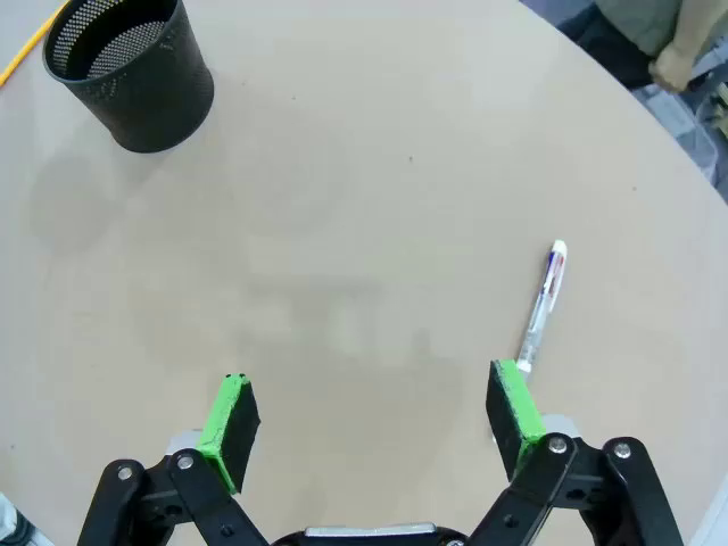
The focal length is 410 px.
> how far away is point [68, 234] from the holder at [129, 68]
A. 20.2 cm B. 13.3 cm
B.
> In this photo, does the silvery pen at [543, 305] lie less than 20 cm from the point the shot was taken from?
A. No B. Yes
A.
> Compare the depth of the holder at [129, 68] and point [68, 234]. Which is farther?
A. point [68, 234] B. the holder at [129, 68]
A.
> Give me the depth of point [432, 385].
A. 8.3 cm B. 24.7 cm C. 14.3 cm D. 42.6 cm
B.
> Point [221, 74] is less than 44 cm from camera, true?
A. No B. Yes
B.
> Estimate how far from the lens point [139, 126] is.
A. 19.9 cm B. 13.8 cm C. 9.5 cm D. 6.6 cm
A.
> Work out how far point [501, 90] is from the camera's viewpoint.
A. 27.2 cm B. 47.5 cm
A.
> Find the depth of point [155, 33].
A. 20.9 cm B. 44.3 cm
A.
